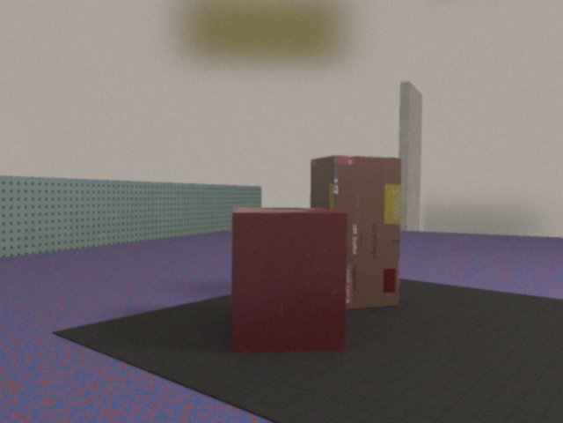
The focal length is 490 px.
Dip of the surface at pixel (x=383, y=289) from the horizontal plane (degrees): 90°
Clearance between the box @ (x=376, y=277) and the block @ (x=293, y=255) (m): 0.014 m
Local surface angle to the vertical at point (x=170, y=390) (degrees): 90°
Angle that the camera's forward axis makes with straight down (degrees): 88°
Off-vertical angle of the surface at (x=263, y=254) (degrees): 0°
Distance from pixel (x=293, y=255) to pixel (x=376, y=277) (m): 0.123 m
